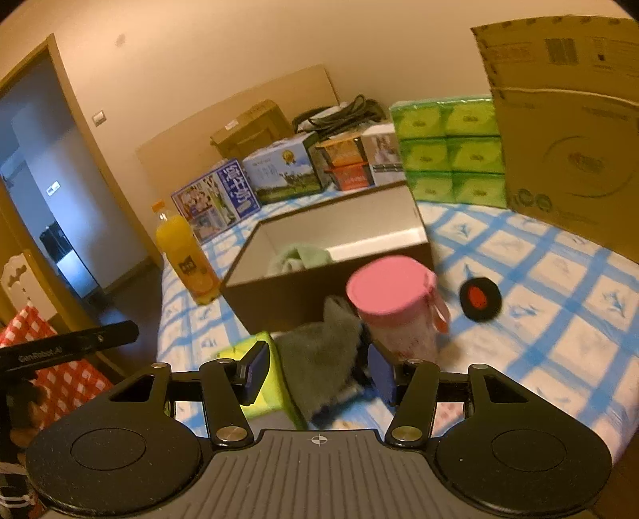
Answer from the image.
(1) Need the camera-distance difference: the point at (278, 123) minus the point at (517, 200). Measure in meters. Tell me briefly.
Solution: 1.02 meters behind.
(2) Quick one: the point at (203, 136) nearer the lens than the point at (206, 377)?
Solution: no
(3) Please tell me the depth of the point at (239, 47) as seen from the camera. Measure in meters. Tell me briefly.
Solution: 1.45 meters, roughly.
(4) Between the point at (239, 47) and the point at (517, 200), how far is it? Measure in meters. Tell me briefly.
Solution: 1.85 meters
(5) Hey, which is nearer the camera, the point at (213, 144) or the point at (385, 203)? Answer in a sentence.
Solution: The point at (385, 203) sits closer.
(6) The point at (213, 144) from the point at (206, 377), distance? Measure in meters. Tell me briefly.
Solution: About 1.74 meters, straight-line.
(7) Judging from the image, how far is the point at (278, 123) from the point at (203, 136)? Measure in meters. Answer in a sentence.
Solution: The distance is about 0.47 meters.
